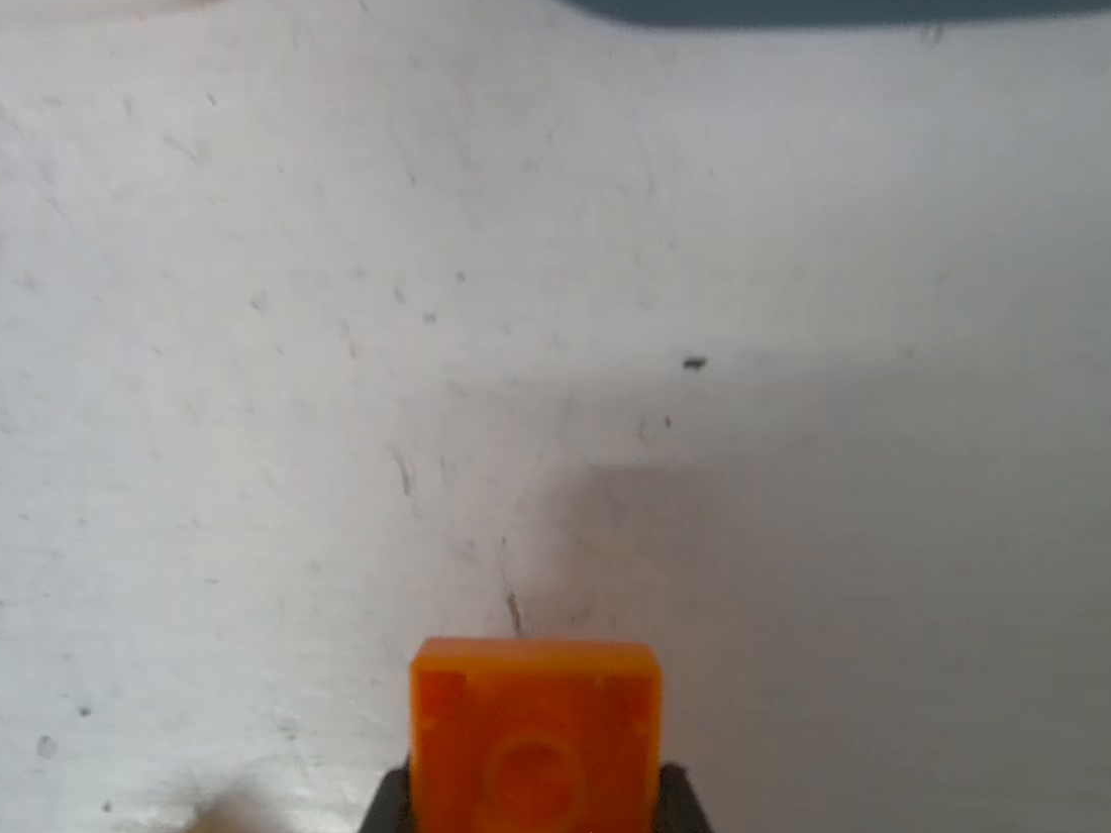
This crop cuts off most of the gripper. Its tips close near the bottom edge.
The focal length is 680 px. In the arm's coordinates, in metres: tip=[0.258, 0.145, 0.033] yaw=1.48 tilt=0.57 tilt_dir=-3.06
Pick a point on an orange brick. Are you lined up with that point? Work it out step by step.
Orange brick: pixel (505, 812)
Going straight down, the gripper lands at: (534, 804)
Gap right in the image ≈ -0.001 m
Gap up in the image ≈ 0.008 m
Image right, in the arm's axes = (cos(yaw), sin(yaw)) = (cos(1.48), sin(1.48)) = (0.091, 0.996)
Image up, in the arm's axes = (-sin(yaw), cos(yaw)) = (-0.996, 0.091)
Move = gap right * image right + gap up * image up = -0.001 * (0.091, 0.996) + 0.008 * (-0.996, 0.091) = (-0.008, 0.000) m
Goal = tip + move = (0.258, 0.145) + (-0.008, 0.000) = (0.250, 0.145) m
Distance to move = sqrt((-0.008)^2 + 0.000^2) = 0.008 m
Lined up (within 0.02 m)? 0.008 < 0.02, so yes
